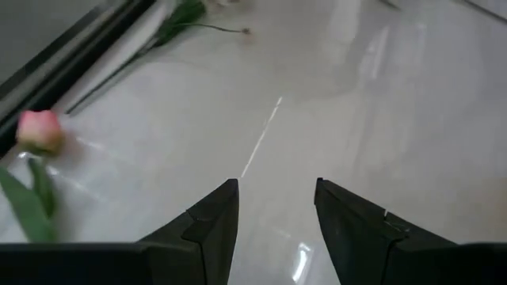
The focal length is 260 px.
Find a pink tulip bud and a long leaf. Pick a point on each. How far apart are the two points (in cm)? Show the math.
Pink tulip bud: pixel (40, 134), depth ~ 24.4 cm
Long leaf: pixel (43, 183), depth ~ 24.9 cm
Difference in the image plane ~ 4.7 cm
Depth difference = 24.9 - 24.4 = 0.5 cm
Straight-line distance = sqrt(difference in the image plane**2 + depth difference**2) = sqrt(4.7**2 + 0.5**2) = 4.7 cm
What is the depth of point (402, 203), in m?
0.27
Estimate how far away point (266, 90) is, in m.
0.33
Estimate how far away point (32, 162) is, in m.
0.26
